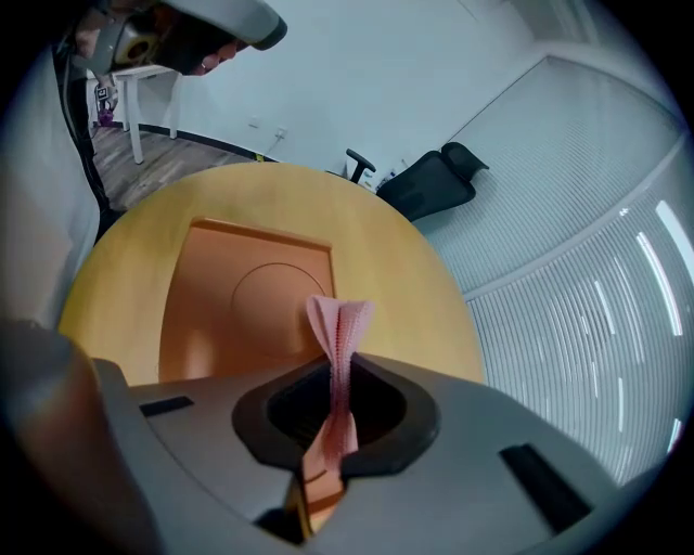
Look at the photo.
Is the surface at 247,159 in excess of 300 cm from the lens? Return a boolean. False
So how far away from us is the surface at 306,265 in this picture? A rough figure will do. About 17 cm
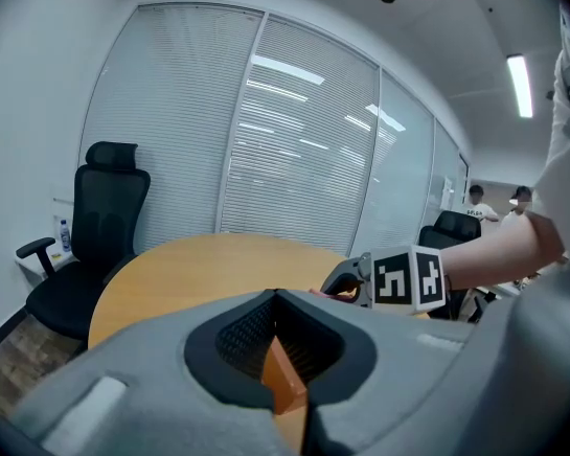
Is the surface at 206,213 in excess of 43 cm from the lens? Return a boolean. True
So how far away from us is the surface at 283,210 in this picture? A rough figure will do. About 109 cm
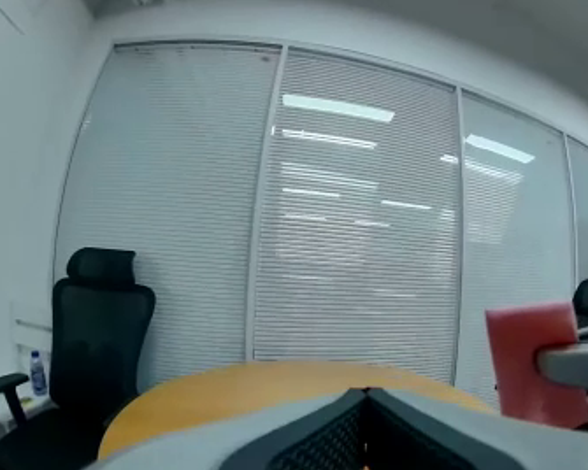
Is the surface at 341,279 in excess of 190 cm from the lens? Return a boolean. False
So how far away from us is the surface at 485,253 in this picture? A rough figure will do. About 129 cm
